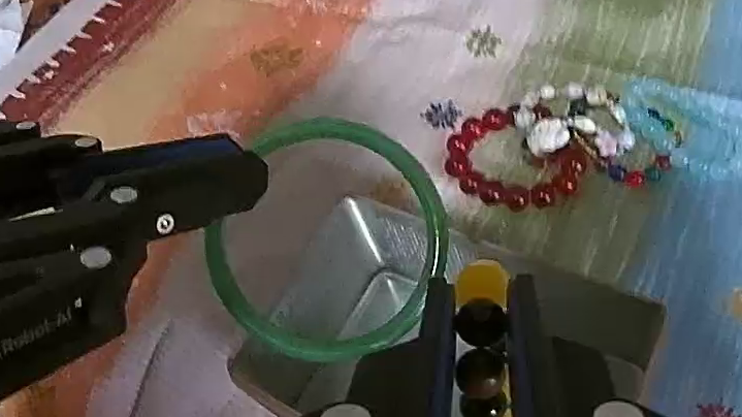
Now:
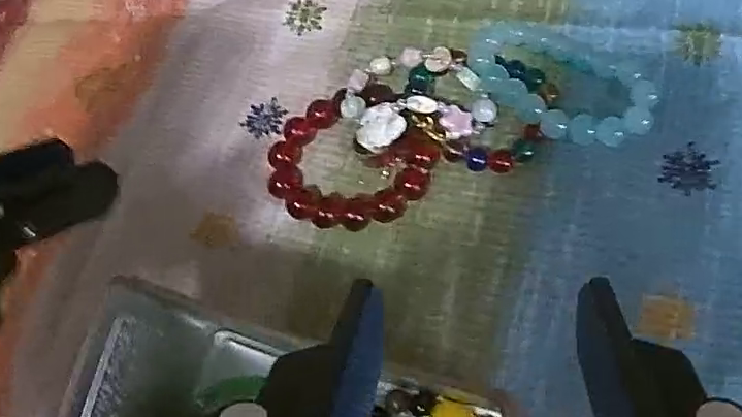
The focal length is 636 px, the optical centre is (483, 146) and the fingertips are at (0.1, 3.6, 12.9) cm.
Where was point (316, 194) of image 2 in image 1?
[483, 178]
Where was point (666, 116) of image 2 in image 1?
out of view
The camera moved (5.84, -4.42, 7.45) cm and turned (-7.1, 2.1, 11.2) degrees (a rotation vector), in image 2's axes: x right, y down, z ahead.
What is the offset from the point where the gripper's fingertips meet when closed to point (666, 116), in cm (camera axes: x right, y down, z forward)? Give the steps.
Match in image 1: out of view, so can't triangulate
Depth by eye ≈ 24.7 cm
Right of the camera ≈ 7.3 cm
Down from the camera ≈ -1.2 cm
From the fingertips = (right, down, depth) - fingertips = (7.3, -1.2, 24.7) - (0.1, 3.6, 12.9) = (7.2, -4.8, 11.8) cm
Would closing now pinch that exact spot? no
